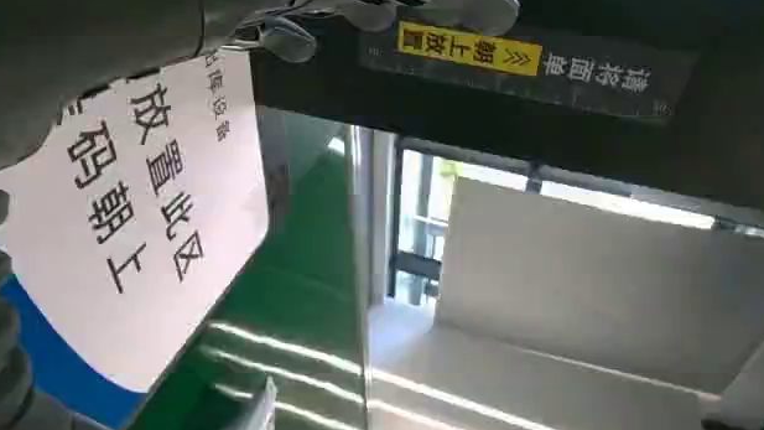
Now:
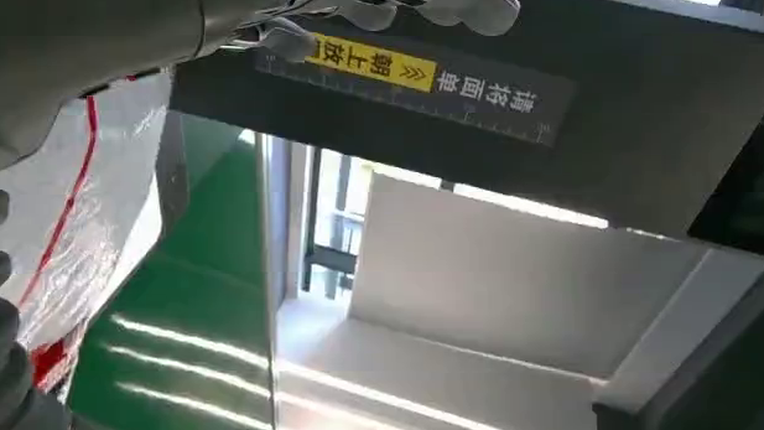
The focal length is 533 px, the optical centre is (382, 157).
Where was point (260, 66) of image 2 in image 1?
[363, 60]
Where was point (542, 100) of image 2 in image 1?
[658, 78]
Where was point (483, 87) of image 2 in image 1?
[592, 68]
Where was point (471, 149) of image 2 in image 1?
[579, 134]
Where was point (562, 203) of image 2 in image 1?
[680, 189]
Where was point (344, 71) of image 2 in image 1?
[448, 60]
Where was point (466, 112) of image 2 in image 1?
[574, 95]
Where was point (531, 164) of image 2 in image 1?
[647, 146]
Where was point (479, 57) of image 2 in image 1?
[586, 37]
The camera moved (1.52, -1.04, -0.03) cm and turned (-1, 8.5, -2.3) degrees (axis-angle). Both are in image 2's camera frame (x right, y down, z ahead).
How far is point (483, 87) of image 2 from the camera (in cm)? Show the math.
In image 1: (592, 68)
Lens distortion: small
With the camera's turn undone = (592, 68) rotated by (1, -8.5, 2.3) degrees = (509, 69)
Shift in x = 509 − 483 = 26 px
Pixels from centre = 509 − 382 = 127 px
Depth = (focal length × move right − pixels from centre × move ahead) ÷ shift = (533 × 1.52 − 127 × (-0.03)) ÷ 26 = (810.16 − (-3.81)) ÷ 26 = 813.97 ÷ 26 = 31.3 cm
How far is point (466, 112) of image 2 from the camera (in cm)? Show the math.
In image 1: (574, 95)
Lens distortion: small
With the camera's turn undone = (574, 95) rotated by (1, -8.5, 2.3) degrees = (491, 94)
Shift in x = 491 − 466 = 25 px
Pixels from centre = 491 − 382 = 109 px
Depth = (focal length × move right − pixels from centre × move ahead) ÷ shift = (533 × 1.52 − 109 × (-0.03)) ÷ 25 = (810.16 − (-3.27)) ÷ 25 = 813.43 ÷ 25 = 32.5 cm
